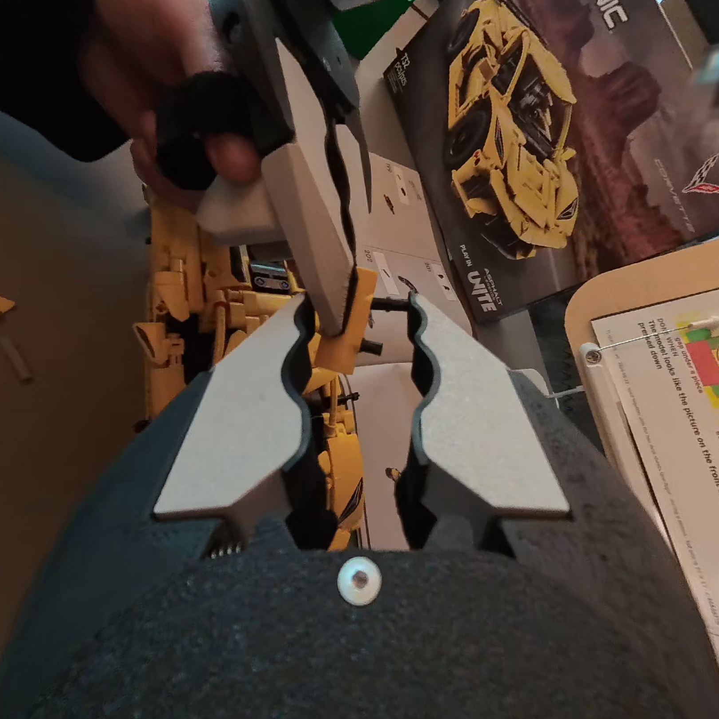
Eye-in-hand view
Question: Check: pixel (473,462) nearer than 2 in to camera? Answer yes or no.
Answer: No

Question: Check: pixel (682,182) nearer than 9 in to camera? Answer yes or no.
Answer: No

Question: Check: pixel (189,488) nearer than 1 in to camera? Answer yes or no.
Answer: No

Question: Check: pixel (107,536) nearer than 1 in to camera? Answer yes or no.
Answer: No

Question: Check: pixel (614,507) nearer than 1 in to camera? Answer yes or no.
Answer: No

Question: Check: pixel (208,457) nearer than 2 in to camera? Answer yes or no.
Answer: No

